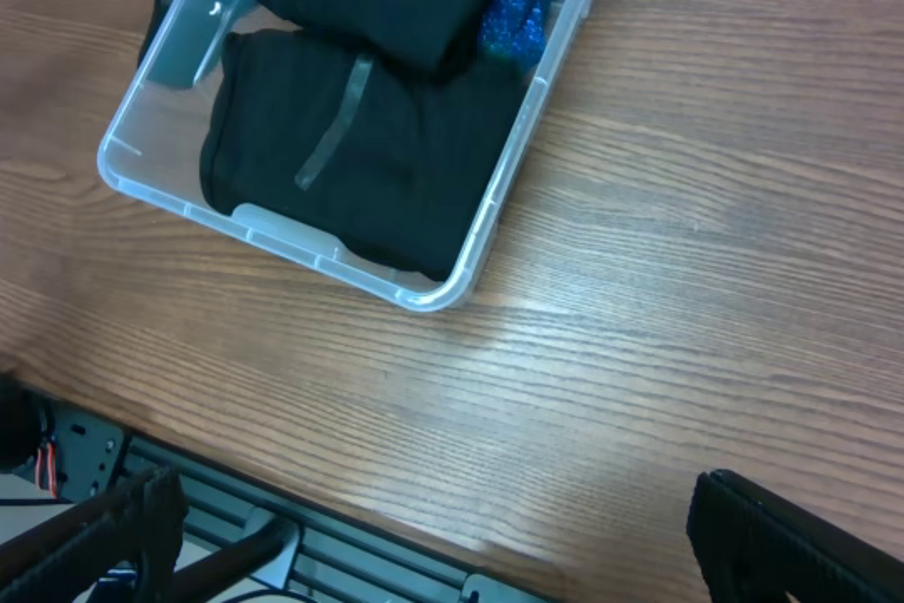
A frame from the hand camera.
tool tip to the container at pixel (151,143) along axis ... 33.6 cm.
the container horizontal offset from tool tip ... Left by 21.1 cm.
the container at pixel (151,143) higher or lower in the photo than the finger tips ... Higher.
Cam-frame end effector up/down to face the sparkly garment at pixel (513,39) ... Up.
